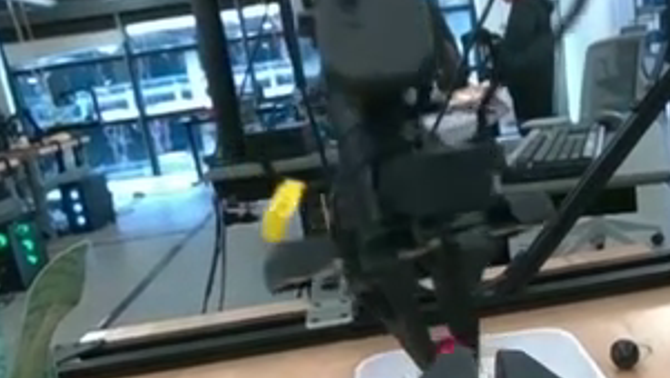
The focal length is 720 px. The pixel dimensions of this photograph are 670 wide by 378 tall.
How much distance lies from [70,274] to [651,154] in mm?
866

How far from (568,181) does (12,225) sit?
13.640 ft

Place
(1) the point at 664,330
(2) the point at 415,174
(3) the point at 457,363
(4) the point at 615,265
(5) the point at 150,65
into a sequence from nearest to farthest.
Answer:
1. (3) the point at 457,363
2. (2) the point at 415,174
3. (1) the point at 664,330
4. (4) the point at 615,265
5. (5) the point at 150,65

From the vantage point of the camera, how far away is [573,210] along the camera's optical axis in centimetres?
77.6

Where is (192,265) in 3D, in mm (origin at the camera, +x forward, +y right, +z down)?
(3822, -724, 404)

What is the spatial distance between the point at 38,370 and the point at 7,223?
4.53 meters

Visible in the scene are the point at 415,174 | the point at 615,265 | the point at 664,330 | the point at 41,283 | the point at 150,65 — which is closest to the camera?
the point at 41,283

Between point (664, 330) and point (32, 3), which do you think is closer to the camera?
point (664, 330)

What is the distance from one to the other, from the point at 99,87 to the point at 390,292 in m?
4.99

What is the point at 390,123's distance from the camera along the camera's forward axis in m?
0.40

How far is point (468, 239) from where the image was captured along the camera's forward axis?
0.41 metres

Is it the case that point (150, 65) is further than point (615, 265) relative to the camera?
Yes

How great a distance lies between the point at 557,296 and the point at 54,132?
485.9 centimetres

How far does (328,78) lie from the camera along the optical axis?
38.2 cm

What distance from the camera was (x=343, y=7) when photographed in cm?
37.6

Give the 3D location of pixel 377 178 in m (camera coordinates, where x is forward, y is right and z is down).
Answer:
(0.402, 0.024, -0.005)

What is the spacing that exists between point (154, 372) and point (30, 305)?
473 millimetres

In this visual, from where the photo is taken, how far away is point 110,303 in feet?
11.00

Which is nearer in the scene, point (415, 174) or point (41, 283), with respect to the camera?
point (41, 283)

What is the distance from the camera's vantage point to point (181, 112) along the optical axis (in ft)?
16.56

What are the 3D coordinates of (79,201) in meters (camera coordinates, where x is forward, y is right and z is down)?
(4.936, -1.646, 0.094)

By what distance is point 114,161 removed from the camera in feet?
16.73

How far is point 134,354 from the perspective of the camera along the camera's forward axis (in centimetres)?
79.8
